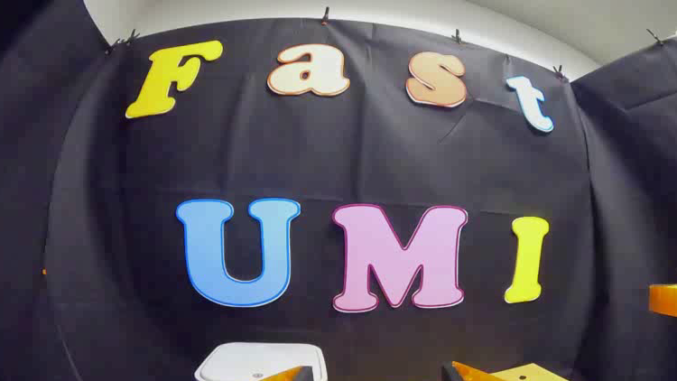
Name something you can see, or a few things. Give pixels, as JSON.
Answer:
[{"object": "white bin", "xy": [271, 368]}]

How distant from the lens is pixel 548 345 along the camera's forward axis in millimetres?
657

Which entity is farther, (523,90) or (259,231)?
(523,90)

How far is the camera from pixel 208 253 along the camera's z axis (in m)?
0.681

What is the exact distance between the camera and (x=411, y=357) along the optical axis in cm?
67.3

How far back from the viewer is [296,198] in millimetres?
730

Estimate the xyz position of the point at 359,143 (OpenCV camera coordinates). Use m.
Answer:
(0.054, -0.145, 0.767)

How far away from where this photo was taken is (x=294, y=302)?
27.09 inches

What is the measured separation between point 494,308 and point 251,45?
121.3 cm

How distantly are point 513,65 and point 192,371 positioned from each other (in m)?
1.624

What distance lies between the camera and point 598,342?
0.561 m

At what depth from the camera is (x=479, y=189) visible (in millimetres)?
755

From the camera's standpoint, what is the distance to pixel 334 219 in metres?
0.722

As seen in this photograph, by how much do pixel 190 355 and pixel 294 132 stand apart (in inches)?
31.00

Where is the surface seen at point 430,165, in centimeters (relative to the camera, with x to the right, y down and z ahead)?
(24.9, -8.2, 76.6)

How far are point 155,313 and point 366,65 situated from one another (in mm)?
1045

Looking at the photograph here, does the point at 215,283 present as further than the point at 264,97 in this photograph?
No

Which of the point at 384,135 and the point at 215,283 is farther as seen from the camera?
the point at 384,135
